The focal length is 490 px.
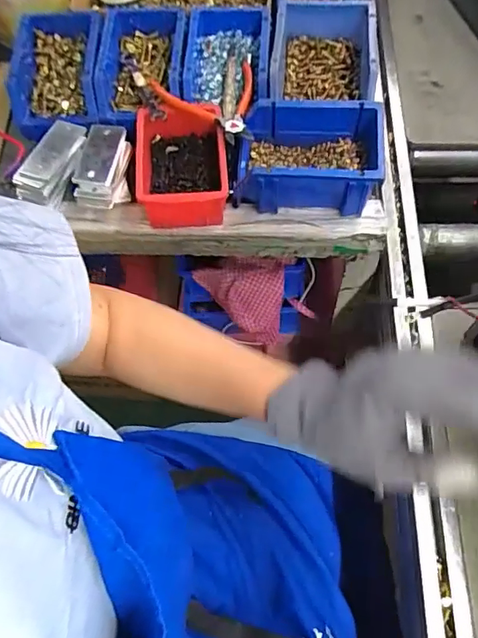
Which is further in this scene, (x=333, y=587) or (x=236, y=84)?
(x=236, y=84)

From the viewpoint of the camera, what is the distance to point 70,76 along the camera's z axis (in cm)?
66.9

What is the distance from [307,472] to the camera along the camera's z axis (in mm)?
608

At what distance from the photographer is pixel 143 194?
534 millimetres

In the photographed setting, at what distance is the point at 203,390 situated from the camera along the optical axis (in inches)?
14.49

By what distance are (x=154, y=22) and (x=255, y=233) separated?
13.15 inches

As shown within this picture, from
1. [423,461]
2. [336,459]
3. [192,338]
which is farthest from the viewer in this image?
[192,338]

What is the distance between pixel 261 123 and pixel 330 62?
0.559 ft

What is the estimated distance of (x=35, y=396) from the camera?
24.6 cm

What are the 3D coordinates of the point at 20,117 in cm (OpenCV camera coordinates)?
(-26.5, -24.3, 62.5)

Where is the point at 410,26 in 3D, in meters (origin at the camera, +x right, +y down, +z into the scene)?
(0.261, -0.440, 0.778)

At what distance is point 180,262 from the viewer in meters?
0.754

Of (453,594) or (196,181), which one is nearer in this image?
(453,594)

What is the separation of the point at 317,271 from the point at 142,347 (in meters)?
0.425

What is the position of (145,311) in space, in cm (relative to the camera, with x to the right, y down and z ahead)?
(-7.7, -0.6, 40.6)

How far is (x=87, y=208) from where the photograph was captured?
1.898 feet

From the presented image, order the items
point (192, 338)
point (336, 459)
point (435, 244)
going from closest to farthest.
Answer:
point (336, 459) < point (192, 338) < point (435, 244)

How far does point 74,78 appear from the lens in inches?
26.29

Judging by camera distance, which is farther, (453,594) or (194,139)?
(194,139)

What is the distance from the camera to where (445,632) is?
15.73 inches

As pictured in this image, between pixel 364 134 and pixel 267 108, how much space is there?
0.369 feet

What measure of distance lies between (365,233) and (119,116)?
1.087 feet

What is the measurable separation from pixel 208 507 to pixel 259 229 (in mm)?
308
